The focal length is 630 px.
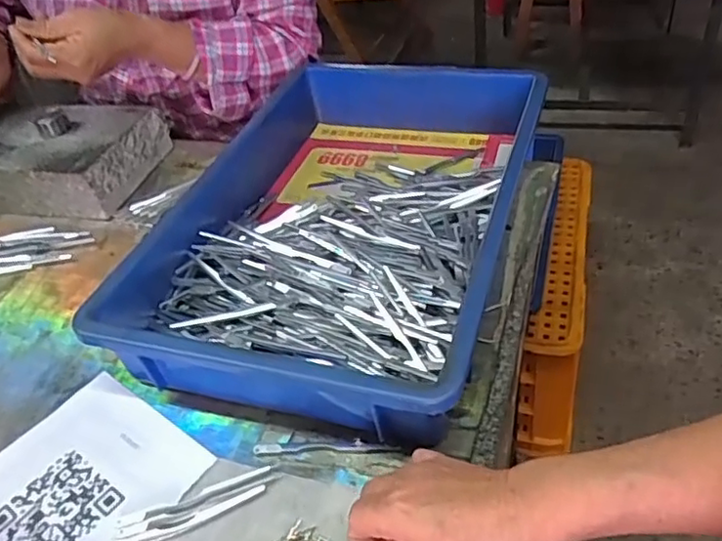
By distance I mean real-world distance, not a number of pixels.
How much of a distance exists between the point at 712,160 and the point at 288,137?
1122mm

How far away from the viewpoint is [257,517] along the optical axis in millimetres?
416

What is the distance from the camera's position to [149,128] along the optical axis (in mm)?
739

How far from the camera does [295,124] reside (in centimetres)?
74.8

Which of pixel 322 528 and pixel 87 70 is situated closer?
pixel 322 528

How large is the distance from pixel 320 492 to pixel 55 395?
0.238 m

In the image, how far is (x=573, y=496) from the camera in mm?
318

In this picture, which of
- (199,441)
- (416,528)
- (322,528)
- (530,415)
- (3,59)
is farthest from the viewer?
(530,415)

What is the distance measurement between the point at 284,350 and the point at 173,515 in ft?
0.425

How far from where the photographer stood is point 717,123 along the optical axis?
1490 mm

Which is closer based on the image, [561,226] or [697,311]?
[561,226]

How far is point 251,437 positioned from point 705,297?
1.003m

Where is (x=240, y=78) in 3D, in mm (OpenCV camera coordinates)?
(-138, -221, 738)

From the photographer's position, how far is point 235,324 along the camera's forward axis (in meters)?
0.497

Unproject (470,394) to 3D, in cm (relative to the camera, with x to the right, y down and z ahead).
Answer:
(7.9, 8.9, 45.5)

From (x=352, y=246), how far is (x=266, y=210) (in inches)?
4.98

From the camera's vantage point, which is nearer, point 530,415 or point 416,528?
point 416,528

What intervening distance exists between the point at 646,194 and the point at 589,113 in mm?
288

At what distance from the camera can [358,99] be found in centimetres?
73.1

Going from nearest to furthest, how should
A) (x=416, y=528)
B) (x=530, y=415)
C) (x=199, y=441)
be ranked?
(x=416, y=528)
(x=199, y=441)
(x=530, y=415)

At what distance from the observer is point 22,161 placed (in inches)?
26.32

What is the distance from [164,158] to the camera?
764 mm

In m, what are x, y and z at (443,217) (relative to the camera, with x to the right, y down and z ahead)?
(0.075, -0.049, 0.579)
